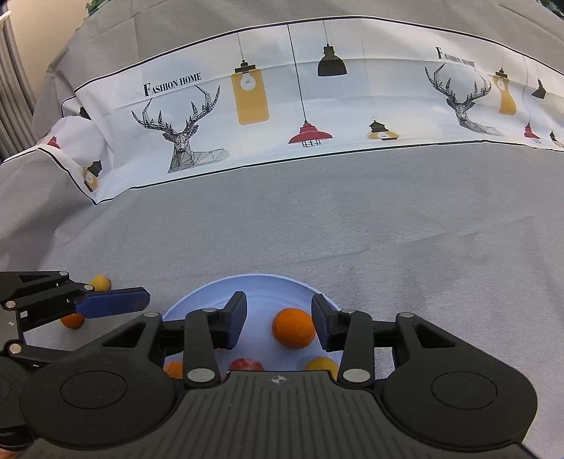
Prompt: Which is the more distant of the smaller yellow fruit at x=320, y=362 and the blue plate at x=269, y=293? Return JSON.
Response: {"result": "blue plate"}

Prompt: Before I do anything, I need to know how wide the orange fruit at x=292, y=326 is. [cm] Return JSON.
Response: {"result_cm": 4}

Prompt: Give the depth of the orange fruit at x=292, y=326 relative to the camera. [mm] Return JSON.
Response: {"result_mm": 204}

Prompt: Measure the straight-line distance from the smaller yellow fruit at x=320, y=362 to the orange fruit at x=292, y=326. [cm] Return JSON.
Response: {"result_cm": 4}

